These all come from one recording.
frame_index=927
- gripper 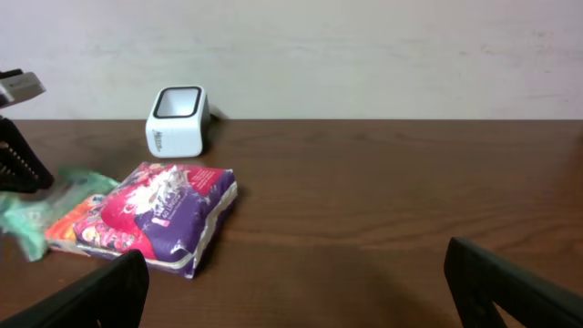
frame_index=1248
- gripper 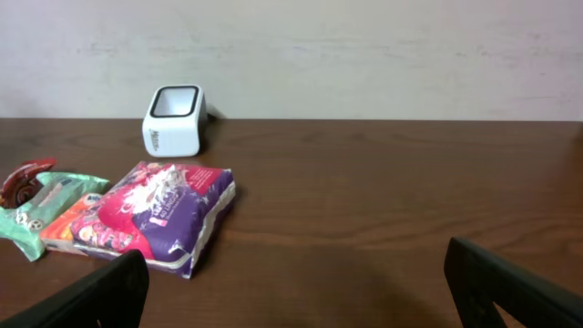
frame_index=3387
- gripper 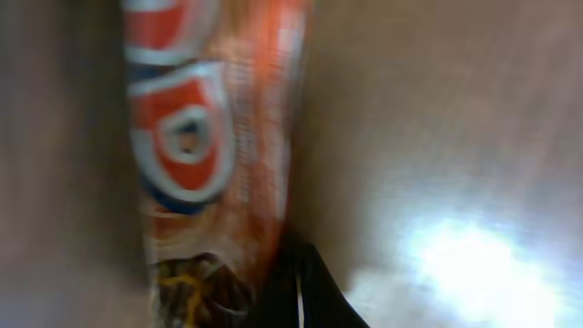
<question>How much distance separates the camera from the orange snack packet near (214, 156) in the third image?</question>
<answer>8.4 centimeters</answer>
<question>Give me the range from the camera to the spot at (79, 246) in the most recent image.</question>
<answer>10.3 centimeters</answer>
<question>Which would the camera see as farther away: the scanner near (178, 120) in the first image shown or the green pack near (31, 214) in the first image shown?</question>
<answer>The scanner</answer>
